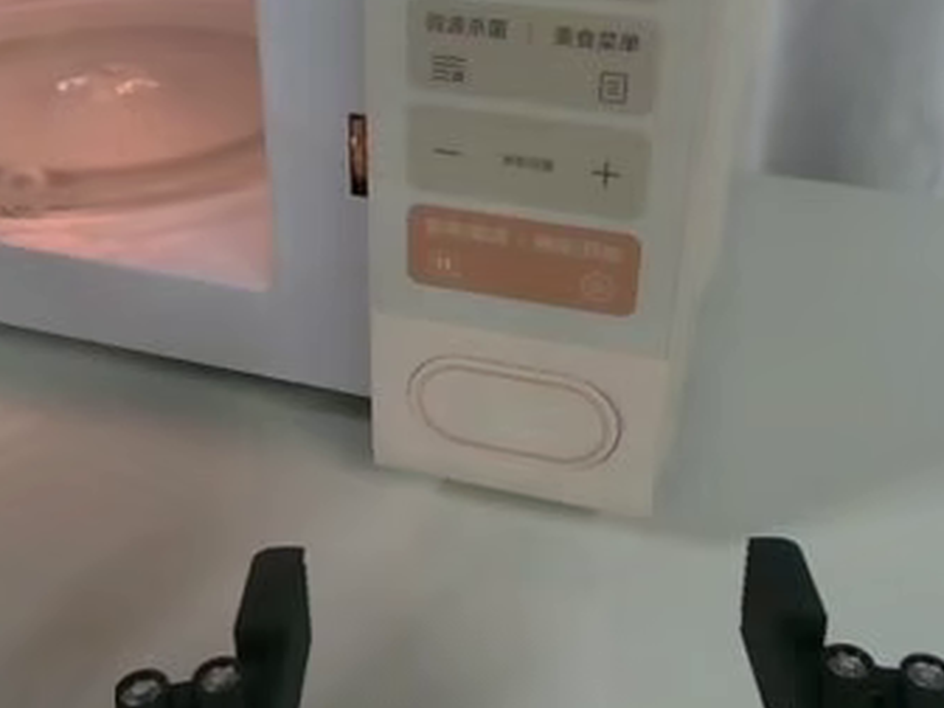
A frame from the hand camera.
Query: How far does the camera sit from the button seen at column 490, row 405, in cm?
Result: 29.8 cm
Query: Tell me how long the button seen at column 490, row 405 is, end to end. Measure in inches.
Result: 2.3 in
